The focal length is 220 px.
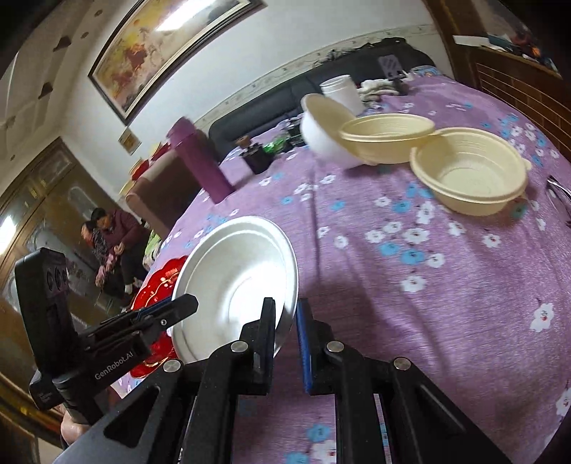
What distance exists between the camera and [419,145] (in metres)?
0.21

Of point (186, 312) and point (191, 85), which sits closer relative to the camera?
point (186, 312)

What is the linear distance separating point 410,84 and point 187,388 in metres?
0.78

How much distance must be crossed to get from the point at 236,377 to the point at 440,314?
159mm

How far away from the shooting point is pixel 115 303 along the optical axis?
7.715 feet

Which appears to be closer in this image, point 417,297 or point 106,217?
point 417,297

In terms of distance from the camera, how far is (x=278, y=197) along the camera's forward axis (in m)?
0.38

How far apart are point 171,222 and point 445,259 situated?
160.9cm

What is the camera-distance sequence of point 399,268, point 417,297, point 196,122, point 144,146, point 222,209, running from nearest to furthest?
point 417,297, point 399,268, point 222,209, point 196,122, point 144,146

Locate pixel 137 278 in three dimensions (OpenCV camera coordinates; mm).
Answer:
(-1467, 324, 1861)

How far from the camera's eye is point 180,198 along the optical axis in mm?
1514

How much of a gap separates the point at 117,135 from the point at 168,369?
3.01 meters

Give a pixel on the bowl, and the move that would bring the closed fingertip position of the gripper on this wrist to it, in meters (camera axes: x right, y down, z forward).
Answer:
[236,282], offset (-0.044, -0.003, 0.071)

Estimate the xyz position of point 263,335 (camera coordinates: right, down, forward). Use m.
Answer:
(-0.008, 0.037, 0.087)

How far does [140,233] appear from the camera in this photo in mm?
1881

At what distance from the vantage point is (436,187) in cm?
16.4

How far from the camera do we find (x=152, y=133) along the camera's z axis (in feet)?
6.11

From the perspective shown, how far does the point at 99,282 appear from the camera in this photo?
5.778ft
